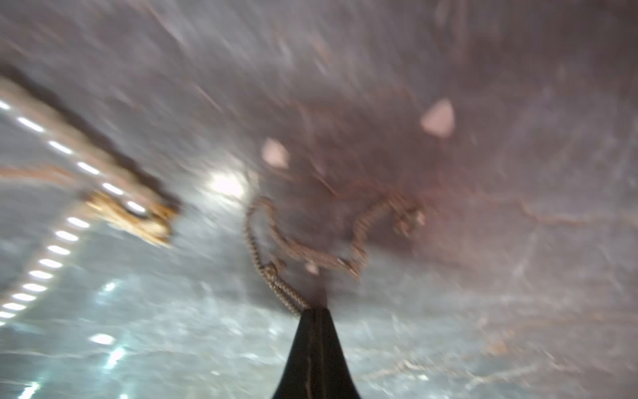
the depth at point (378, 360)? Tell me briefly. The camera sees point (378, 360) at a depth of 0.114 meters.
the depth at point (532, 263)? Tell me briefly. The camera sees point (532, 263) at a depth of 0.089 meters.
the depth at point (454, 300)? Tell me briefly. The camera sees point (454, 300) at a depth of 0.097 meters.
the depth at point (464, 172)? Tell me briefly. The camera sees point (464, 172) at a depth of 0.072 meters.
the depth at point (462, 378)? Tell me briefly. The camera sees point (462, 378) at a depth of 0.124 meters.
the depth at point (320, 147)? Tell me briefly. The camera sees point (320, 147) at a depth of 0.067 meters.
